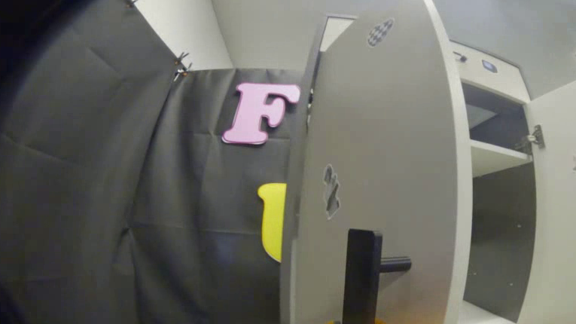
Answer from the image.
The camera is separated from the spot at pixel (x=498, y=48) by 38.3 cm.
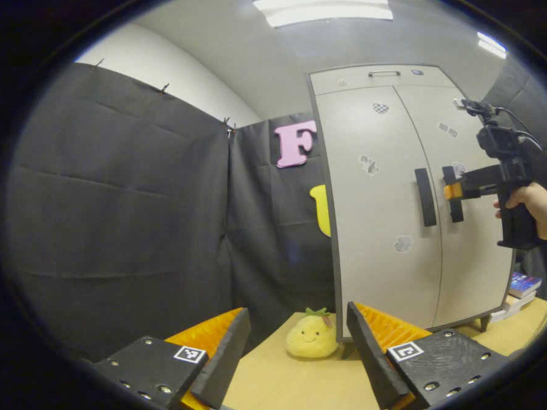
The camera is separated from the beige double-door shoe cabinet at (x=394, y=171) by 41.1 cm.
